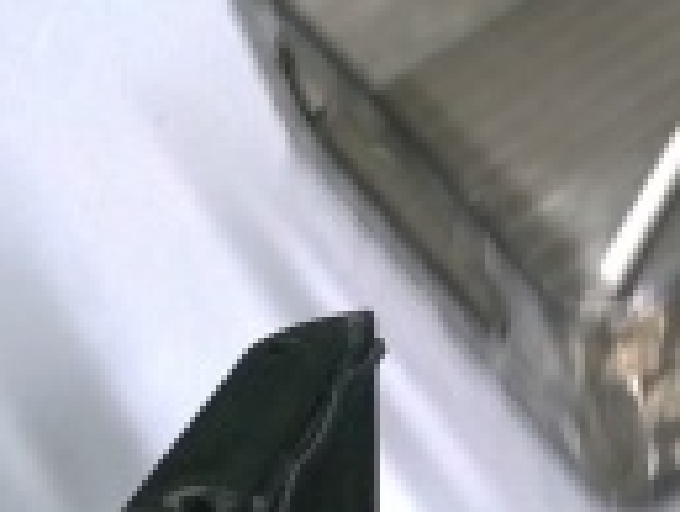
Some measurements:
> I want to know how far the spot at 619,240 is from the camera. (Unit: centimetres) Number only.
27.5
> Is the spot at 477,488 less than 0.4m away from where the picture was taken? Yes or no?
Yes.
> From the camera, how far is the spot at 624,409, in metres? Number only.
0.196
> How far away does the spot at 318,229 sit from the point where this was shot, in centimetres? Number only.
30.5
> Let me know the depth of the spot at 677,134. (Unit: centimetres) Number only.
28.9
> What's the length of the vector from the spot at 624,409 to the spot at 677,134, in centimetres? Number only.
11.6
